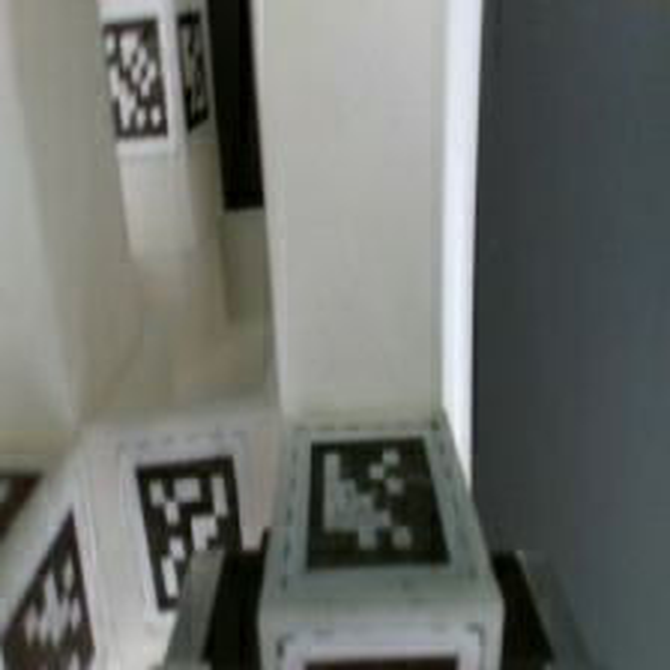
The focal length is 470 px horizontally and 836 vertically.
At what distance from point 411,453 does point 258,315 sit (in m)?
0.116

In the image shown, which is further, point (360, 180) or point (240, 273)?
point (240, 273)

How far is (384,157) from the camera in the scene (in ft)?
0.267

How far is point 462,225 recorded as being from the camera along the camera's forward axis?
15.2 centimetres

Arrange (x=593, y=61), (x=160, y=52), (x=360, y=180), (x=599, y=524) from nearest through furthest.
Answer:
(x=360, y=180), (x=160, y=52), (x=593, y=61), (x=599, y=524)

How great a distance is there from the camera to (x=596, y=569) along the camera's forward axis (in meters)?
0.210

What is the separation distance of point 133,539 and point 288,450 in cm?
4.2

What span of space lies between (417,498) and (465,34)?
0.099m

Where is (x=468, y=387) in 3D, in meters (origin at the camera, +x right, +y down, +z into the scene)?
(0.045, 0.011, 0.166)

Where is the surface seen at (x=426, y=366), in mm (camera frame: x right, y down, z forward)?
(16, 4, 89)

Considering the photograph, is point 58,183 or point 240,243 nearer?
point 58,183

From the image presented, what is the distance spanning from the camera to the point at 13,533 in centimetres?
8.1

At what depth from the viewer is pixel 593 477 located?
0.661ft

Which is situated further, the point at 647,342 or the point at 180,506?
the point at 647,342

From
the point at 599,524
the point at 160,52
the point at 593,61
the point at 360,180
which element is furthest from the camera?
the point at 599,524

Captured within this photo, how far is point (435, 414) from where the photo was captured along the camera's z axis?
3.55 inches

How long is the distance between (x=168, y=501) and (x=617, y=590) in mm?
202

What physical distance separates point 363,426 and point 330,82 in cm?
3.6

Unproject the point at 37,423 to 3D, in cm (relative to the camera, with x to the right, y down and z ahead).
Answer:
(-5.8, 1.0, 9.1)

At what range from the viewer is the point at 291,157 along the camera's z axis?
0.268ft

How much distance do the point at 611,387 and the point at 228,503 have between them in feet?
0.542

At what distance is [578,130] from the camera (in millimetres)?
174

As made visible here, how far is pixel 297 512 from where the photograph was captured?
6.8 cm
